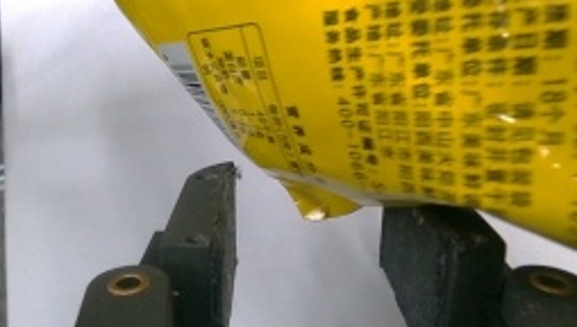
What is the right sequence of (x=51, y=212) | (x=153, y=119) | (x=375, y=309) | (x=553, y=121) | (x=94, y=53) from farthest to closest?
(x=94, y=53)
(x=153, y=119)
(x=51, y=212)
(x=375, y=309)
(x=553, y=121)

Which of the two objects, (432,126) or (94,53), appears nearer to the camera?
(432,126)

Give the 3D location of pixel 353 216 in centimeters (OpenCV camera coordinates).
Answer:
(2.2, 1.8, 16.8)

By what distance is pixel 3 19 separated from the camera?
0.289 meters

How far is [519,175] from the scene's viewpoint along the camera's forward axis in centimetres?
7.1

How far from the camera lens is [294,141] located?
0.091 m

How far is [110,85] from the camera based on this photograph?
236 mm

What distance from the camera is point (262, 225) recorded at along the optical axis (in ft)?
0.563

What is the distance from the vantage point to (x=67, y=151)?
21.0cm

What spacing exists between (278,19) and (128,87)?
170 millimetres

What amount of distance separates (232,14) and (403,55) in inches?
1.19

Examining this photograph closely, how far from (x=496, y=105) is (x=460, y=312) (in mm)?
32

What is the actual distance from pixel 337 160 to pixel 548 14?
0.039 metres

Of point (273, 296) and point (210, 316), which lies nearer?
point (210, 316)

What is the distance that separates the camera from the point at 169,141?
0.205m

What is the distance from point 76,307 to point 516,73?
0.493ft

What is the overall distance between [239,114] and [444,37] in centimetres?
4.2

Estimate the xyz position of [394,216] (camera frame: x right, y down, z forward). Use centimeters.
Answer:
(2.0, 1.0, 9.4)

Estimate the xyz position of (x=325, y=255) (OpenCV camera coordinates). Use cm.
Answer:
(1.2, 3.0, 16.1)

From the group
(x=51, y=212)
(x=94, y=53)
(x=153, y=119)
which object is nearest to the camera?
(x=51, y=212)

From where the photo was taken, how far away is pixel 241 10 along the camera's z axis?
8.3 centimetres

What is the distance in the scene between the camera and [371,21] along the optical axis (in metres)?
0.073
